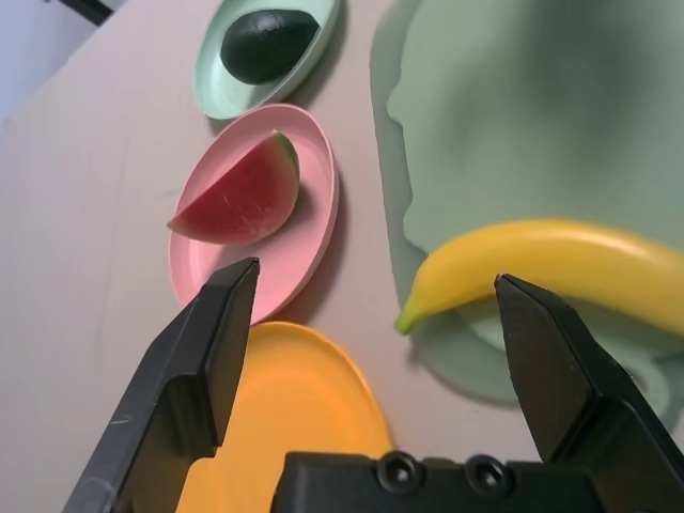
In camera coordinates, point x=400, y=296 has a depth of 27.3 cm.
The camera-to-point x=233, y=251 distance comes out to 37.9 cm.
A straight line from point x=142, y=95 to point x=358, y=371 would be 52.8 cm long.
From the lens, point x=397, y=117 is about 31.5 cm away.
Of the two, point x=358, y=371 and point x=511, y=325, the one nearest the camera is point x=511, y=325.
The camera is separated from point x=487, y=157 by 26.3 cm.
